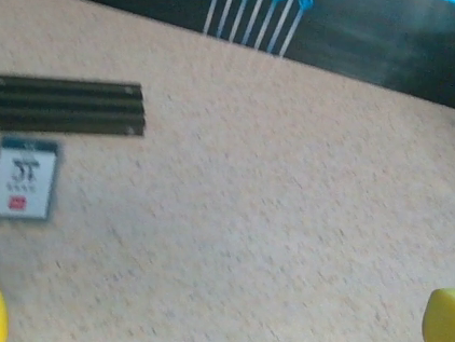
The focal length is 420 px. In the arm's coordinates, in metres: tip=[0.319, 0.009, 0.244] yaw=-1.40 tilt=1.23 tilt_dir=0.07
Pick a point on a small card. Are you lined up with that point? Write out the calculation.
Small card: pixel (24, 177)
Going straight down, the gripper lands: below the picture
Offset right in the picture ≈ -0.106 m
Offset up in the picture ≈ 0.185 m
Picture right, in the arm's axes = (cos(yaw), sin(yaw)) = (cos(-1.40), sin(-1.40)) = (0.170, -0.985)
Picture up, in the arm's axes = (-sin(yaw), cos(yaw)) = (0.985, 0.170)
Move = offset right * picture right + offset up * picture up = -0.106 * (0.170, -0.985) + 0.185 * (0.985, 0.170) = (0.164, 0.136) m
Goal = tip + move = (0.319, 0.009) + (0.164, 0.136) = (0.483, 0.145) m
Distance to move = sqrt(0.164^2 + 0.136^2) = 0.213 m
Lined up (within 0.02 m)? 0.213 >= 0.02, so no
